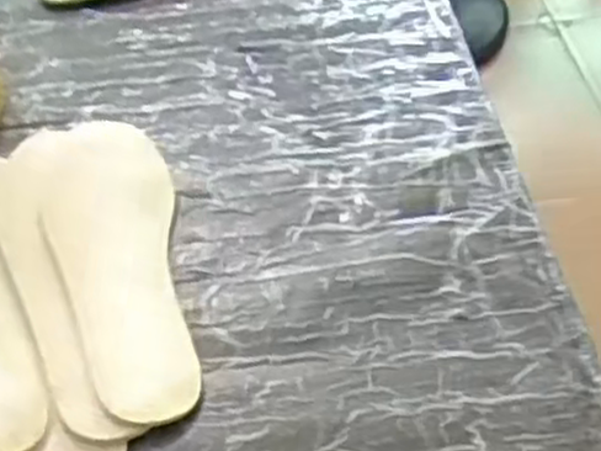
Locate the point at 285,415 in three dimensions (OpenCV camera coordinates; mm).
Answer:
(-9, 112, 572)

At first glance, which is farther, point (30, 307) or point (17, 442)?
point (30, 307)

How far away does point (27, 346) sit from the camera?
0.584m

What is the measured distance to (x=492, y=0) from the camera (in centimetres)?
193.7

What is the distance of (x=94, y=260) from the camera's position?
637 mm

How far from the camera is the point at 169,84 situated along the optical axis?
768mm

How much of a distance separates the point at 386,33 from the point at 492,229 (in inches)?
8.65

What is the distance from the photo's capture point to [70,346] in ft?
1.926

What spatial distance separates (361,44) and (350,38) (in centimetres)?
1.2

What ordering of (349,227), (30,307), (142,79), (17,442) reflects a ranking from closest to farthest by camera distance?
1. (17,442)
2. (30,307)
3. (349,227)
4. (142,79)

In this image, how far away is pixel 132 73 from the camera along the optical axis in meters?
0.783

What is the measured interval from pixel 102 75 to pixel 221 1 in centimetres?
12.6

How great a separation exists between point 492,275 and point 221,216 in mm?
189

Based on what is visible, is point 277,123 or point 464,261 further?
point 277,123

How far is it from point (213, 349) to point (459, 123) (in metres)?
0.263

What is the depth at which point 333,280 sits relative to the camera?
638 mm

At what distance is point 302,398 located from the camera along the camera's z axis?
57.9cm

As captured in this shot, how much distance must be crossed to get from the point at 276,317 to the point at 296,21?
30.5cm

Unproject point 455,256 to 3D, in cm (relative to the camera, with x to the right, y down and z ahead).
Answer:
(10.1, 2.1, 65.0)

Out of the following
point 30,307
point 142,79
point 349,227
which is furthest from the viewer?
point 142,79

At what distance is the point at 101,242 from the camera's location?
2.124ft

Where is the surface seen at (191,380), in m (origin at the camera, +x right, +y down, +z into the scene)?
(-0.066, 0.094, 0.584)

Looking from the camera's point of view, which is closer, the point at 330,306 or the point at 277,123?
the point at 330,306
